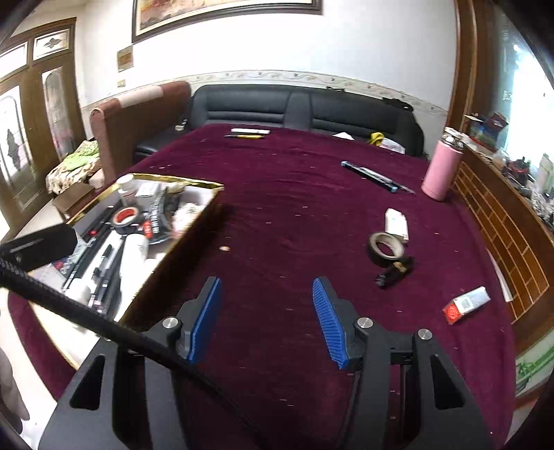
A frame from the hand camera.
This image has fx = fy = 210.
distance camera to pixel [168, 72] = 147.9 cm.
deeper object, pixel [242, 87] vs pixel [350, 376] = Pixel [242, 87].
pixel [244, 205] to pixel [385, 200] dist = 27.9 cm.
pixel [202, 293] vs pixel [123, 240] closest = Pixel [202, 293].
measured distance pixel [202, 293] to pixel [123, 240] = 25.3 cm.
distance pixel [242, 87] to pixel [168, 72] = 87.4 cm.
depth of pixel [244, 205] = 35.4 cm.
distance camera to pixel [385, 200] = 38.2 cm.
